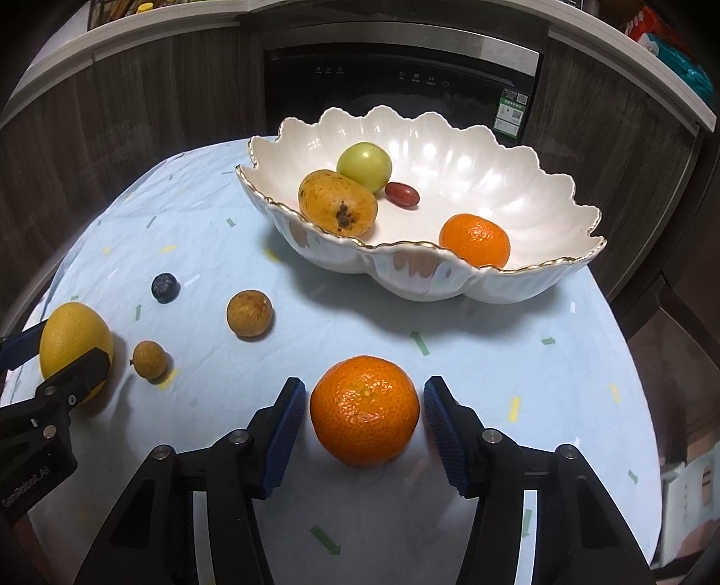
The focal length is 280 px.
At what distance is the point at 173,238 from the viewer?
0.646 ft

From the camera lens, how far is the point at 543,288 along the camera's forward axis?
0.119 m

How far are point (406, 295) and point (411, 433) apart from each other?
65 mm

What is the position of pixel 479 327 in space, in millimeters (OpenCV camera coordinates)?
(71, 10, 160)

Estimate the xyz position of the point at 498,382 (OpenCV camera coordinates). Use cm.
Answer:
(7.4, 3.9, 13.7)

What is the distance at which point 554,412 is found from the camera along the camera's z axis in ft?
0.407

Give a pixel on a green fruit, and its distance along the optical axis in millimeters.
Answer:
(365, 165), 203 millimeters

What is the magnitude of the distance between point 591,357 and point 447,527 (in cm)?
14.8

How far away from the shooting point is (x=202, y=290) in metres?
0.166

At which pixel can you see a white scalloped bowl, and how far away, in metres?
(450, 135), 0.266 metres

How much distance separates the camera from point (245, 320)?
135 millimetres

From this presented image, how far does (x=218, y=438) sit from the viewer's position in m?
0.110

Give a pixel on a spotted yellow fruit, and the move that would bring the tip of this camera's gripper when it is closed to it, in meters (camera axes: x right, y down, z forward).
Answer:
(335, 202), offset (-0.020, -0.106, 0.039)

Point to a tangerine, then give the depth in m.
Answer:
(365, 409), 0.096 m

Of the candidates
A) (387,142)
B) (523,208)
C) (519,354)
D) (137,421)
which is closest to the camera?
(137,421)

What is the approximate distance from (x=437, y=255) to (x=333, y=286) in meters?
0.093

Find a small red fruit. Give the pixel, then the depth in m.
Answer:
[401,194], 0.218 m

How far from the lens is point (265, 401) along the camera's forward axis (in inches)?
4.94

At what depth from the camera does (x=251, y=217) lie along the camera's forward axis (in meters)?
0.220

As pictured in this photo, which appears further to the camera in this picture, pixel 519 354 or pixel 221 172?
pixel 221 172

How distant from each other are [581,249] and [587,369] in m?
0.080

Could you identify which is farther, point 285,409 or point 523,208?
point 523,208
